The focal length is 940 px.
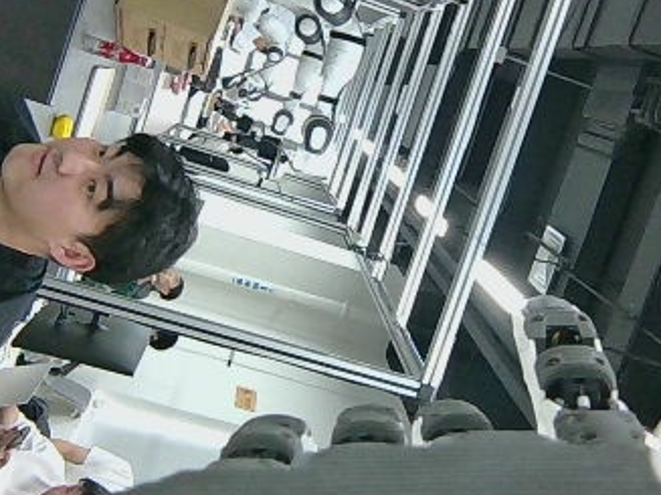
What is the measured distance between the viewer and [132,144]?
1.123 meters

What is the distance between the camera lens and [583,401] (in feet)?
0.603

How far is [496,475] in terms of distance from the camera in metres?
0.096

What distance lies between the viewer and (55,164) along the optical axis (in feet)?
3.572

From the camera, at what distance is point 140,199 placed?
1102 mm

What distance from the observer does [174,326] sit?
7.643ft

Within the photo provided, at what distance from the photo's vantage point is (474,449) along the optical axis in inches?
4.04
